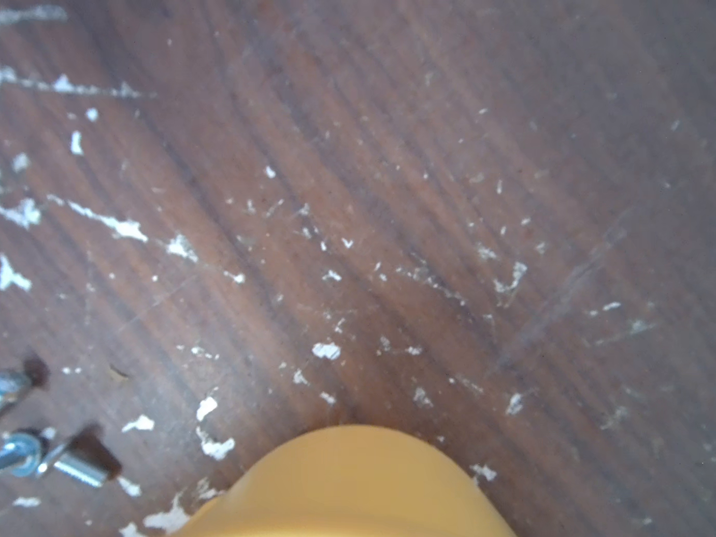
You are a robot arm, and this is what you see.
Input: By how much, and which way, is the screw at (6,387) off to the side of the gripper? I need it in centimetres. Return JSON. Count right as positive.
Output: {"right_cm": -10.3}
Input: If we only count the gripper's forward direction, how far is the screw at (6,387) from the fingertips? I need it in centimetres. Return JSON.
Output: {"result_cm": 1.4}
